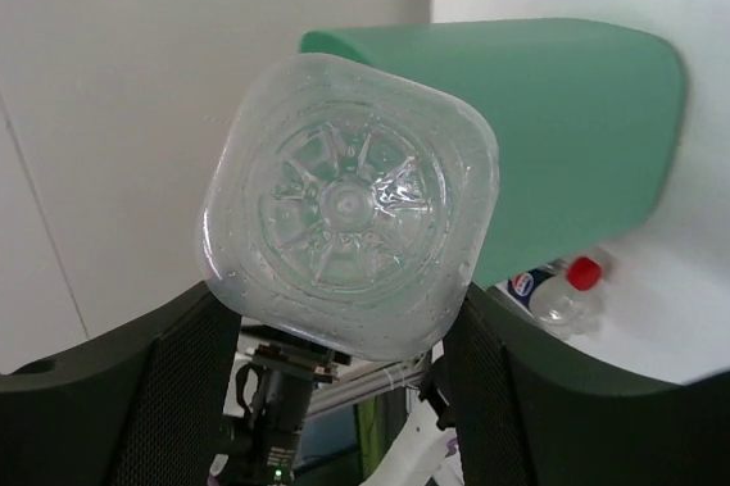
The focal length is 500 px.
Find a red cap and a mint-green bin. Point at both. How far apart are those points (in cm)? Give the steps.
Red cap: at (584, 275), depth ≈ 49.0 cm
Mint-green bin: at (581, 98), depth ≈ 33.9 cm
Gap across the image ≈ 15.4 cm
Depth gap = 49.0 - 33.9 = 15.1 cm
Distance = sqrt(gap across the image^2 + depth gap^2) = sqrt(15.4^2 + 15.1^2) = 21.6 cm
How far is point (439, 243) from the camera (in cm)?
12.5
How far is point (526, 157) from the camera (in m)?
0.333
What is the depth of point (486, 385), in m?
0.092
